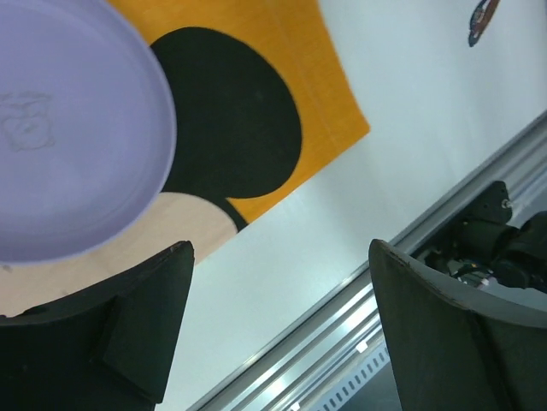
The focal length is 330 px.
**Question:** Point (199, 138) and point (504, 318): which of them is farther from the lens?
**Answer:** Point (199, 138).

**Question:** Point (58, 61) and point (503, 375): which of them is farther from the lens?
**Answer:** Point (58, 61).

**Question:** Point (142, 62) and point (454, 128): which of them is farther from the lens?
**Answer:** Point (454, 128).

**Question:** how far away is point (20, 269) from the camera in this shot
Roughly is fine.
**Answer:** 26 cm.

